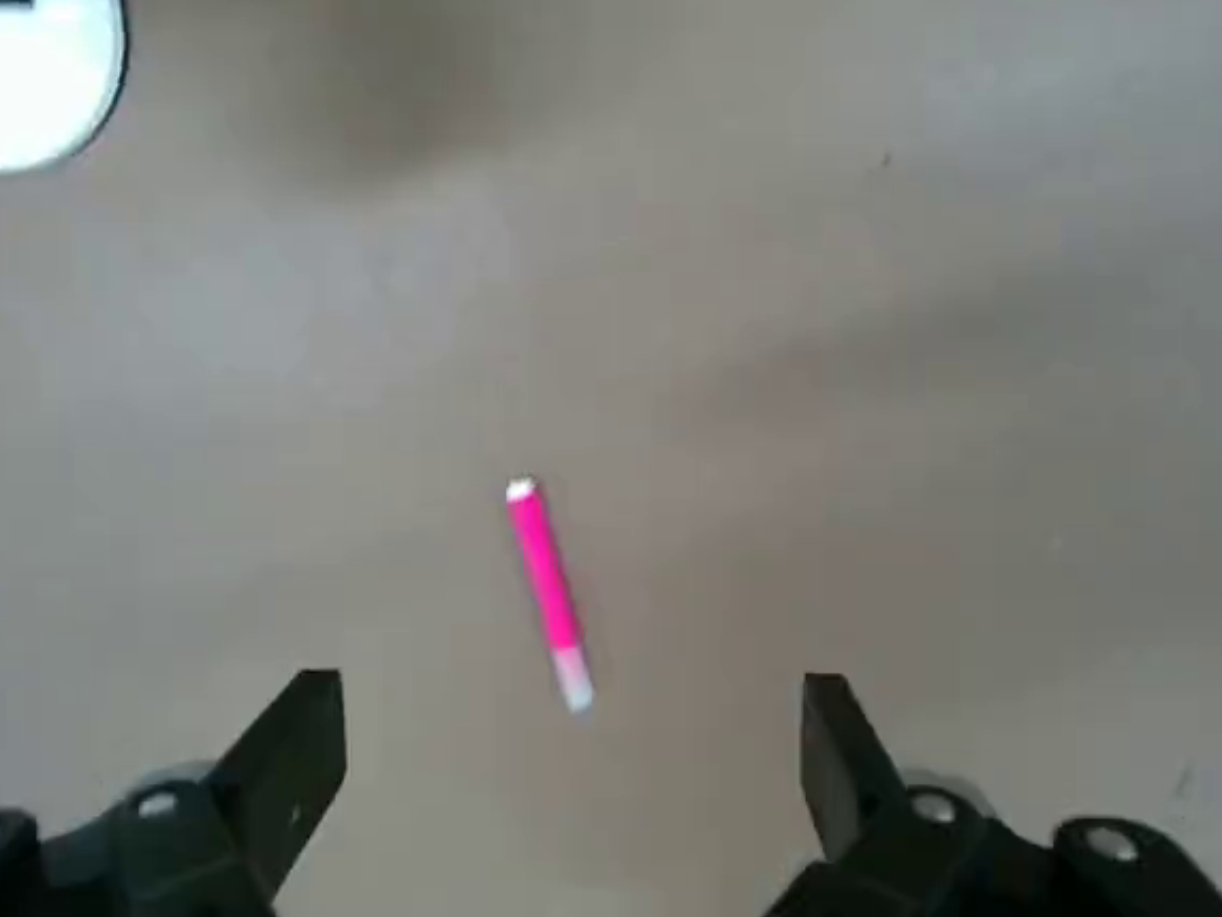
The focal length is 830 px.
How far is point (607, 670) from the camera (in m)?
0.468
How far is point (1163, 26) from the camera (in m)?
0.391
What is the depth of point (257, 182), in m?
0.414
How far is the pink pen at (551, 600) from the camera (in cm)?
47.6
